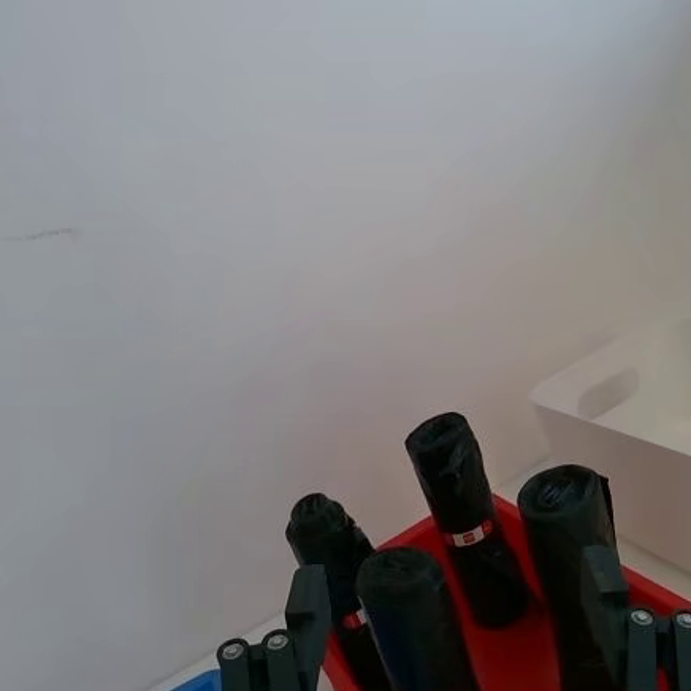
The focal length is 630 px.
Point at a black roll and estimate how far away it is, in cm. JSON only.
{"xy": [442, 447], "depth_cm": 39.4}
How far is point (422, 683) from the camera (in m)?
0.288
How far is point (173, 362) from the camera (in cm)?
46.6
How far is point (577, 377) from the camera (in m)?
0.573
